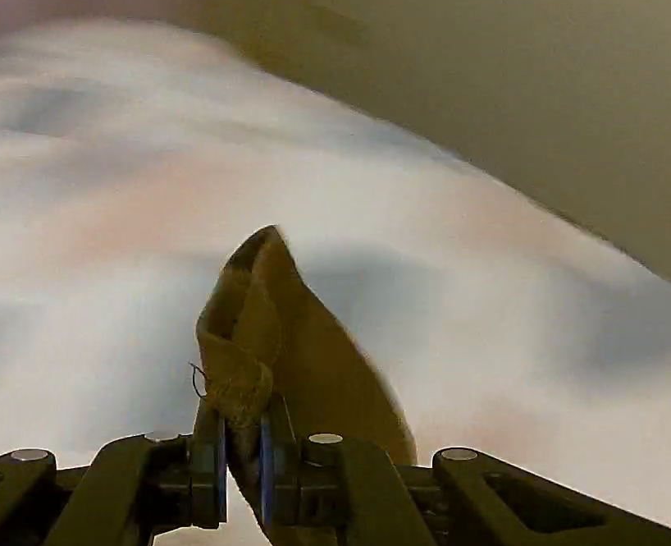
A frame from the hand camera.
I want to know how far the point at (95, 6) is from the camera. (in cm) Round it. 132 centimetres
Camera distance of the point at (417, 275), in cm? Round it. 38 centimetres
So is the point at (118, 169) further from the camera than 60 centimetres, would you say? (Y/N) N
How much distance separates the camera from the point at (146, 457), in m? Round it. 0.09 metres
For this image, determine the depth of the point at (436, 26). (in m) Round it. 1.52 metres
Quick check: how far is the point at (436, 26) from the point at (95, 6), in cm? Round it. 89 centimetres
